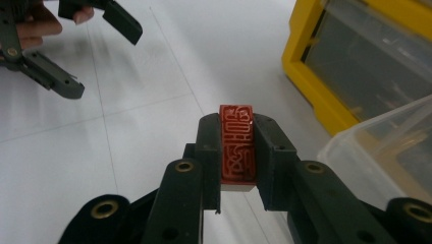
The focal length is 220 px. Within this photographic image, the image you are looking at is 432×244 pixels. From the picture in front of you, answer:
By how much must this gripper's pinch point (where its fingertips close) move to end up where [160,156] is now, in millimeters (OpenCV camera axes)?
(-57, 24, 82)

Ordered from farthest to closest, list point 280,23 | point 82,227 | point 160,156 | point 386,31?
1. point 280,23
2. point 160,156
3. point 386,31
4. point 82,227

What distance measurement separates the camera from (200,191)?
61 millimetres

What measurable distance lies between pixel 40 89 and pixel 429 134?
1.075 feet

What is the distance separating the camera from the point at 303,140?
21.5 centimetres

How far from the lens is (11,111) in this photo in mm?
210

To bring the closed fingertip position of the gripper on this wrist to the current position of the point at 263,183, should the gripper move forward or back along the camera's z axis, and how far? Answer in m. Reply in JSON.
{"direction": "back", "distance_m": 0.031}

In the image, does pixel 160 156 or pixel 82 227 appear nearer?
pixel 82 227

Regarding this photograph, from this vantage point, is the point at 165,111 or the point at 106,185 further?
the point at 165,111

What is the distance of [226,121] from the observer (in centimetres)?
10.2

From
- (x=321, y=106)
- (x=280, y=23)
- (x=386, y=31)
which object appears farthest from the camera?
(x=280, y=23)

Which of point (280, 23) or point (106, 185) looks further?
point (280, 23)

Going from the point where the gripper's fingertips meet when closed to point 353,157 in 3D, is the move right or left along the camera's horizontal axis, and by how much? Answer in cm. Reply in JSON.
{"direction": "right", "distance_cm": 4.7}

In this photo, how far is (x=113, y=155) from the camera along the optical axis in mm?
192

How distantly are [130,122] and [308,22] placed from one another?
0.640 ft

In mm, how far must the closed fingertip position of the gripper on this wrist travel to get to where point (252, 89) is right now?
150

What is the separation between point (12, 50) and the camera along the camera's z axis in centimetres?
14.9

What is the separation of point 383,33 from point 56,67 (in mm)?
235

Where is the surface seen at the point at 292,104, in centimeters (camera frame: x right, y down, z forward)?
(8.5, -1.9, 24.4)

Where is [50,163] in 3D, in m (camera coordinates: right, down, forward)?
(-0.137, 0.035, 0.182)

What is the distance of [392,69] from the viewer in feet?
0.53

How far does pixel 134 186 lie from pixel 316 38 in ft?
0.72

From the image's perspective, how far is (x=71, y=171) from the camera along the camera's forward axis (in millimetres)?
180

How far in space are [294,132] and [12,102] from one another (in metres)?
0.28

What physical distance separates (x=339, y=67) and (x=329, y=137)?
0.221ft

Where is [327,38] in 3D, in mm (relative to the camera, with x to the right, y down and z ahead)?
(107, -80, 211)

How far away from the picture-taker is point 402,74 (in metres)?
0.16
